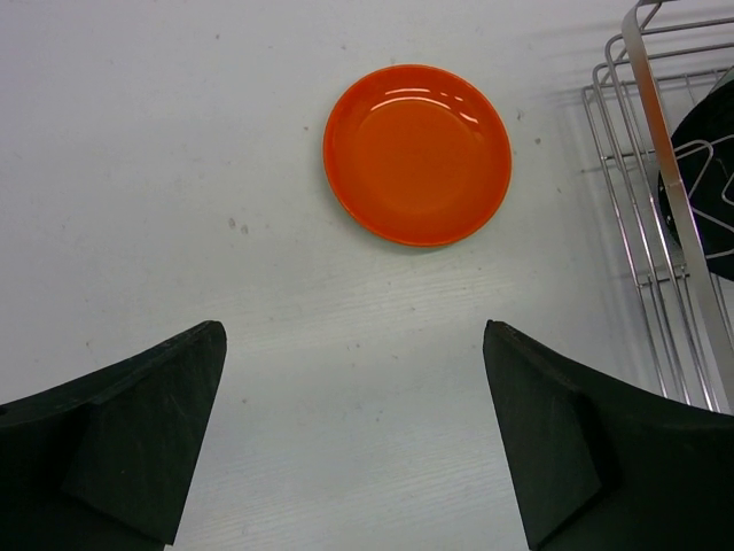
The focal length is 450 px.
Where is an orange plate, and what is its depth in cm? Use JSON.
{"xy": [416, 153], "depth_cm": 36.4}
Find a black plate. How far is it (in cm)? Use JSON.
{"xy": [709, 173], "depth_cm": 31.9}
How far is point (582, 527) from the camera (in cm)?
8.3
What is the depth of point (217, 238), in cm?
34.9
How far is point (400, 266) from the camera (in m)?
0.360
